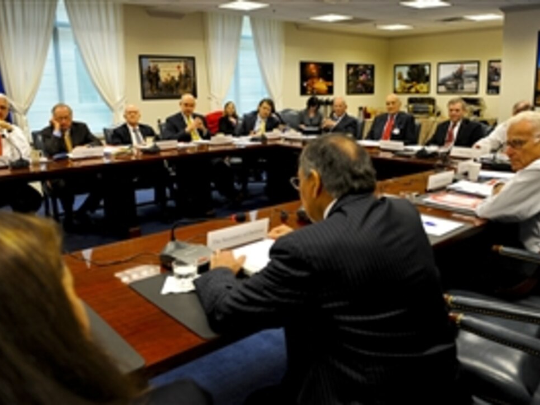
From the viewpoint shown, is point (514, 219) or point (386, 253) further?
point (514, 219)

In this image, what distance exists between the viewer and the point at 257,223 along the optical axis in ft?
6.22

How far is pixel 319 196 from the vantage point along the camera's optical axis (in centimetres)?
143

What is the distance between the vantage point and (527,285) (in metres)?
2.13

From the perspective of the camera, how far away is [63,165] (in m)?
3.93

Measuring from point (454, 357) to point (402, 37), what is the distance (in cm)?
1074

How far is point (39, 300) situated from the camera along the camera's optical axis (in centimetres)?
54

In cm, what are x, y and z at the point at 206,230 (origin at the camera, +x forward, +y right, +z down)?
(208, -27, 12)

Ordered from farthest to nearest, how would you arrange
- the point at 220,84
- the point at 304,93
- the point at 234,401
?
the point at 304,93 > the point at 220,84 > the point at 234,401

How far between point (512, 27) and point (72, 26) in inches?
252

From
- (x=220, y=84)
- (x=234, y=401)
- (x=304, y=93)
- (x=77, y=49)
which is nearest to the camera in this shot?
(x=234, y=401)

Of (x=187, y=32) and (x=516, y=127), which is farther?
(x=187, y=32)

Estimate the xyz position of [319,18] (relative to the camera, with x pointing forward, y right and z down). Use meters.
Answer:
(8.30, 0.85, -3.17)

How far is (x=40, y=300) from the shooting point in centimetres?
54

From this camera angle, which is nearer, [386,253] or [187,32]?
[386,253]

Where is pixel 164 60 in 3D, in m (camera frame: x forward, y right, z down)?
(7.49, -1.64, -2.21)

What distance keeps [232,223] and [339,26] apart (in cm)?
818

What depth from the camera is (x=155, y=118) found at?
24.7 feet

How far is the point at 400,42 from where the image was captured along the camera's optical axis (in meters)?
11.0

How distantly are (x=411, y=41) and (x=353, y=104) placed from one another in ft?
6.64

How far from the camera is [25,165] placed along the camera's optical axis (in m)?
3.91

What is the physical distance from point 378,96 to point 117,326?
10.7 metres

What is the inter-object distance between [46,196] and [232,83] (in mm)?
4621
